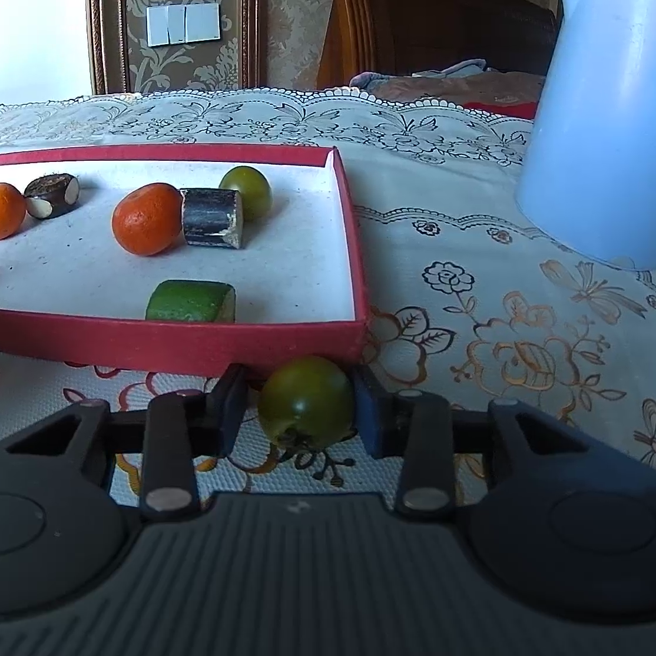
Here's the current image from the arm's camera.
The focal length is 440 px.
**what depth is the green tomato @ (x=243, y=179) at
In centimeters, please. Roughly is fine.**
I'd estimate 26 centimeters.

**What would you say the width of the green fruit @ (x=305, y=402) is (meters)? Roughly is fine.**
0.03 meters wide.

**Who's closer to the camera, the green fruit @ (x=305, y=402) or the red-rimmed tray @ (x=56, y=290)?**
the green fruit

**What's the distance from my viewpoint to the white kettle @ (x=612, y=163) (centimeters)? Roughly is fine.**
It's roughly 24 centimeters from the lens.

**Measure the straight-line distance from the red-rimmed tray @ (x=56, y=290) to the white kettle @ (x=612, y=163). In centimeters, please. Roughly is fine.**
I'd say 36 centimeters.

